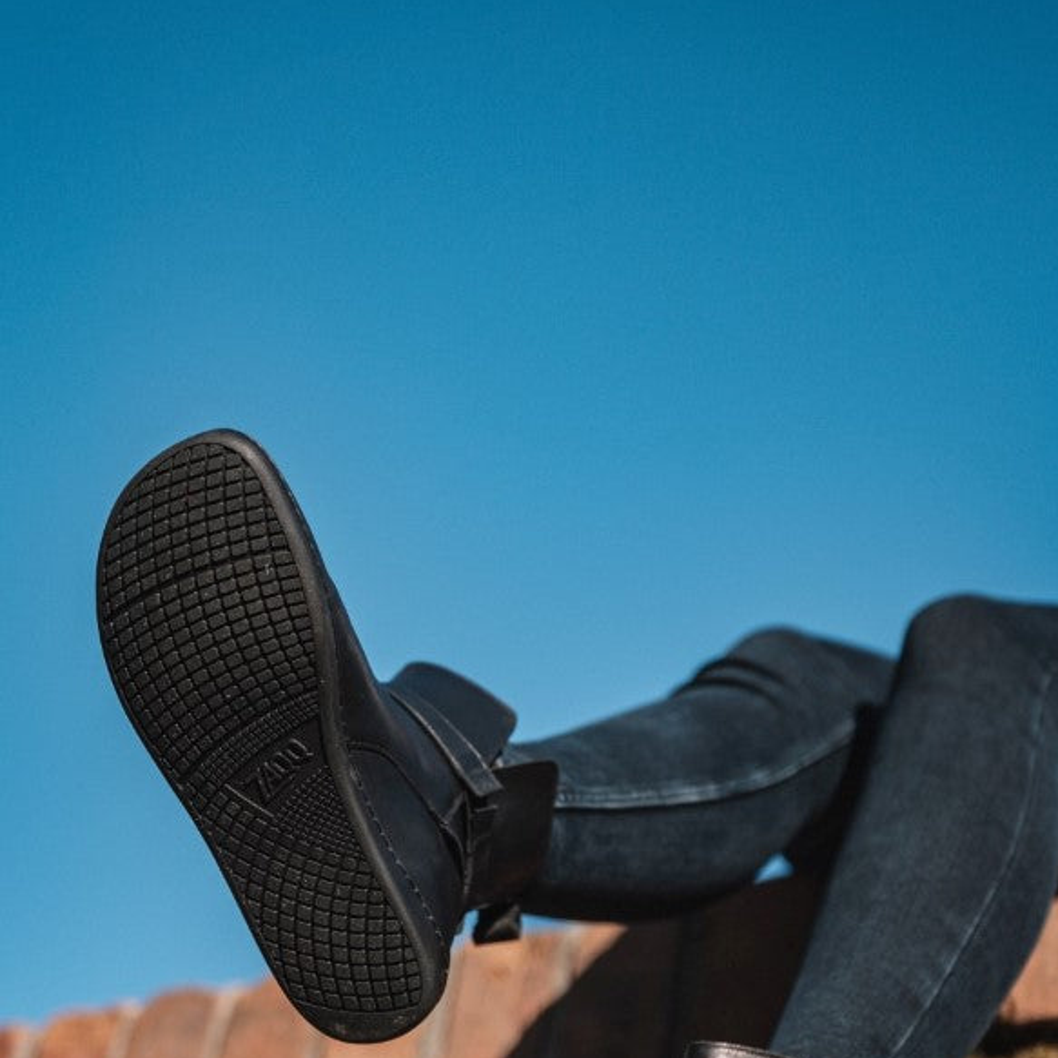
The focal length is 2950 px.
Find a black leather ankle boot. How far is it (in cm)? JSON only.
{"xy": [309, 746], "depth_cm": 135.5}
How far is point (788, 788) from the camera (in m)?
1.693
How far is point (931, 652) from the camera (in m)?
1.673
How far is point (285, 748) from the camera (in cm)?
135.8
